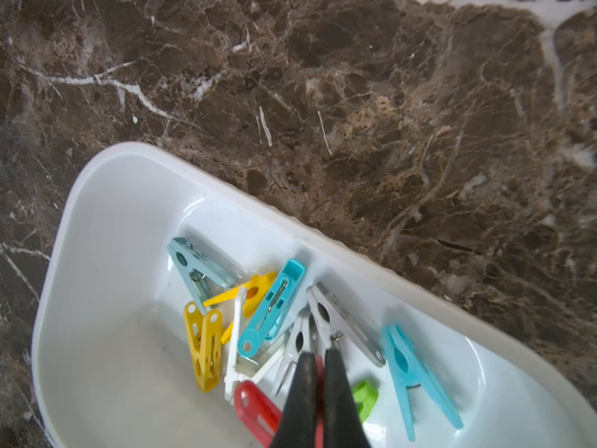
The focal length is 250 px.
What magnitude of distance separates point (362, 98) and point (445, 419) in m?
0.173

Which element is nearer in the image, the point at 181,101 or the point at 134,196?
the point at 134,196

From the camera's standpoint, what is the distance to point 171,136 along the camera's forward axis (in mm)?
200

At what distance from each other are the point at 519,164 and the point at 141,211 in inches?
8.47

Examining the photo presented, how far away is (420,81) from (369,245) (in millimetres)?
90

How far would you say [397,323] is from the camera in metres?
0.137

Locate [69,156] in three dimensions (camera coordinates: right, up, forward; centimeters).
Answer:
(-20.6, 5.7, 24.5)

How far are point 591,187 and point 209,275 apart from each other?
0.215 metres

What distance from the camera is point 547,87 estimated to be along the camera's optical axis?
11.1cm

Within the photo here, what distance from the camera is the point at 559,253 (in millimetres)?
111

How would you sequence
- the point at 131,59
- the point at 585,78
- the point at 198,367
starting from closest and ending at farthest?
the point at 585,78, the point at 198,367, the point at 131,59

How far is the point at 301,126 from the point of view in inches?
6.29

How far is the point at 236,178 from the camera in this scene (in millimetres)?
179

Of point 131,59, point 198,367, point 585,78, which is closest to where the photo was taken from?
point 585,78

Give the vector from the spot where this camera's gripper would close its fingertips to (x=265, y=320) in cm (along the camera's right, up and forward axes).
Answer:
(-2.7, -0.1, 5.0)

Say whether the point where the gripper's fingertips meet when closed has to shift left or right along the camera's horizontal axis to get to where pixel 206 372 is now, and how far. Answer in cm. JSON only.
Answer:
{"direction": "left", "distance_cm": 6.9}

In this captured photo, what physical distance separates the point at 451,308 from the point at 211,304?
0.145 meters

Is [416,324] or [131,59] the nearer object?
[416,324]

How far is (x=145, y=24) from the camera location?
207 mm

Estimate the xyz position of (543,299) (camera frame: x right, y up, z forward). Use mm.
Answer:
(122, -35, 114)

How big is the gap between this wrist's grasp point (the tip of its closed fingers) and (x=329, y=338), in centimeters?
4.8

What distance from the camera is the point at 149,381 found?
187 mm

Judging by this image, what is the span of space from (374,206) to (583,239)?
0.326 feet

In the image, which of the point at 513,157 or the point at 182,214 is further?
the point at 182,214

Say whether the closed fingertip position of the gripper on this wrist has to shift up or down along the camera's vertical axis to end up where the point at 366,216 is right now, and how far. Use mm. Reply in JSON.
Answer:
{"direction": "up", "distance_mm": 54}

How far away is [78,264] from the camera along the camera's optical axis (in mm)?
153

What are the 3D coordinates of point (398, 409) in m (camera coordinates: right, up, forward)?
(0.058, -0.099, 0.139)
